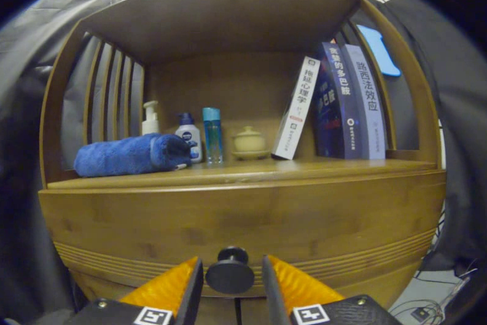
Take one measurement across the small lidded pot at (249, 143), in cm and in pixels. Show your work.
True size ≈ 6.8 cm
Endpoints: (233, 143), (265, 143)
Size in the image = 265 − 233 = 32 px
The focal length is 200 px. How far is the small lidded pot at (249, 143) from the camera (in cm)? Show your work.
Distance = focal length × true size / size in the image = 200 × 6.8 / 32 = 42.5 cm
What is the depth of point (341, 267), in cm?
16.6
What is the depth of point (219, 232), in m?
0.170
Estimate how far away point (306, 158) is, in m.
0.402
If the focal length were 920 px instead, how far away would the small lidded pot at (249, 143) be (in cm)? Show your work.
Distance = focal length × true size / size in the image = 920 × 6.8 / 32 = 195.5 cm
